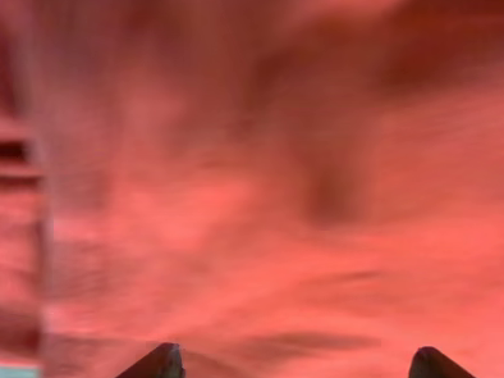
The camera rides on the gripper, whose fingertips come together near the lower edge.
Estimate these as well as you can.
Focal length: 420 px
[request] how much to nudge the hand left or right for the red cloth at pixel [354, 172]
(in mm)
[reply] Right 19 mm
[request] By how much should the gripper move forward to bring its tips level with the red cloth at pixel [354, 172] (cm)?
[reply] 5.6 cm
